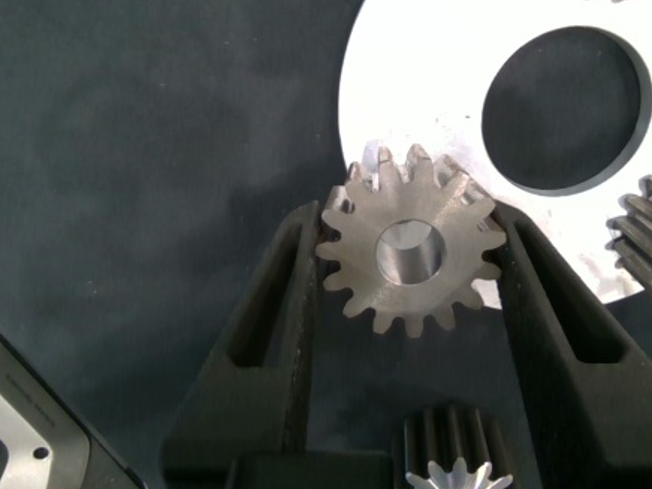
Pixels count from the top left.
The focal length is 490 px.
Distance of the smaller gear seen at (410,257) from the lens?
0.117 m from the camera.

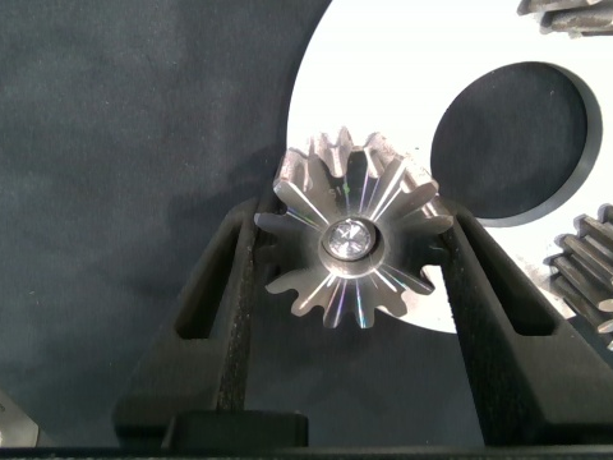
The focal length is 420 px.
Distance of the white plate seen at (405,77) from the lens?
0.114 m from the camera.

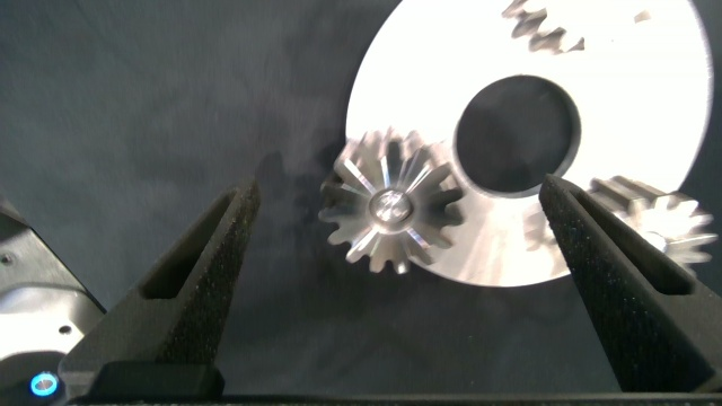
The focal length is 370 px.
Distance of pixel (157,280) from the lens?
0.081 m from the camera.

